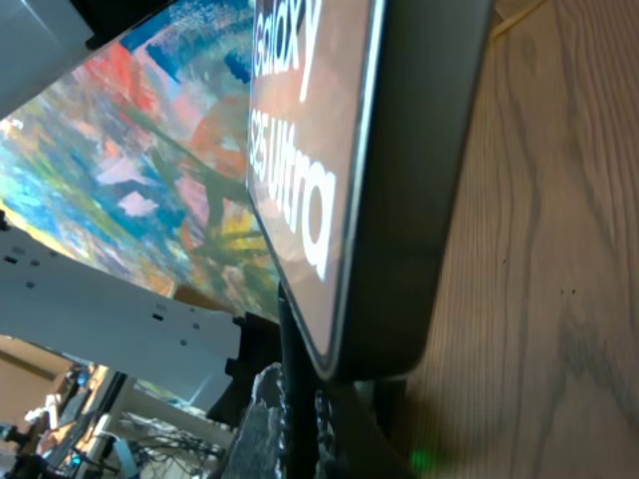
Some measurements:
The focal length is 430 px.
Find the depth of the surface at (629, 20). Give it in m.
0.439
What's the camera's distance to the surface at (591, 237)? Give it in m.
0.343
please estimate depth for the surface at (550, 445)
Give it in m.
0.288
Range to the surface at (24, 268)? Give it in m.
0.276
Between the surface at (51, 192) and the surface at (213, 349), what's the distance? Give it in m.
1.302
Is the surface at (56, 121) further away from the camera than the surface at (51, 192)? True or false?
False
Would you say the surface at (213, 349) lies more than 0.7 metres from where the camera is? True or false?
False
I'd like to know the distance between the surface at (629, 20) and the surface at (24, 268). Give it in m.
0.575
